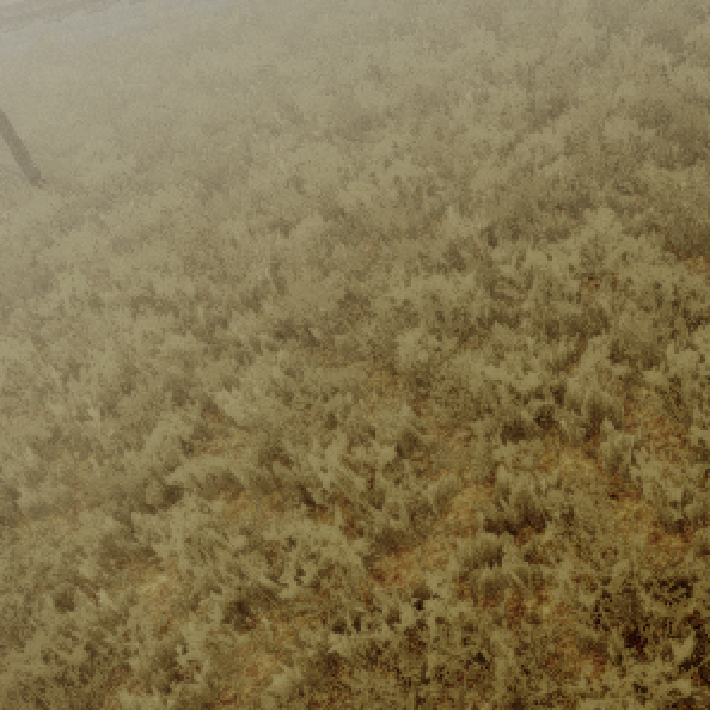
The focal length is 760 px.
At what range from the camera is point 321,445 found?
5329mm

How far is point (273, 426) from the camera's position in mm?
5488

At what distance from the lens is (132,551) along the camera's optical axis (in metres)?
5.30

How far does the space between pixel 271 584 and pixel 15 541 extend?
247 cm

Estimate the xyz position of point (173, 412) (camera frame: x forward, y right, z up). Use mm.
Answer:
(6110, -1283, -463)

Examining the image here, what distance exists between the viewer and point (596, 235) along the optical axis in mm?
6336

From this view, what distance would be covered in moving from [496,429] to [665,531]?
1382mm

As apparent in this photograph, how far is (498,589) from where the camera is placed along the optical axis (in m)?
4.16

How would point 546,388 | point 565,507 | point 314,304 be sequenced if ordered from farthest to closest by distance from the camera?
point 314,304
point 546,388
point 565,507

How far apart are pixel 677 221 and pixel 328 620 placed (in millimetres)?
4247

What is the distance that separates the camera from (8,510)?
607 centimetres

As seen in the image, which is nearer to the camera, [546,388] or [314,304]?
[546,388]

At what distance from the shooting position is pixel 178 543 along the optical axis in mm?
4581

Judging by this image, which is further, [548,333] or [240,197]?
[240,197]

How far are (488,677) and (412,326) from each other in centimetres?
313

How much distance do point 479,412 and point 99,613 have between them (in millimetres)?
2618

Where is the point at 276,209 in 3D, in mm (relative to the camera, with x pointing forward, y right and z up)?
(8422, -715, 1459)

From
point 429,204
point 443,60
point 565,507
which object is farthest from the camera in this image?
point 443,60

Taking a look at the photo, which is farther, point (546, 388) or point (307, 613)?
point (546, 388)

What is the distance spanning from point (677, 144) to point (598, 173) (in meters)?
0.82

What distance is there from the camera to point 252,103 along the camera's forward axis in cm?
1154

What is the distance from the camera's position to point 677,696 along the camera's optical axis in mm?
2903

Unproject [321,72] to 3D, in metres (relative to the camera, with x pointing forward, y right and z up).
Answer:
(11.92, -0.34, 4.03)
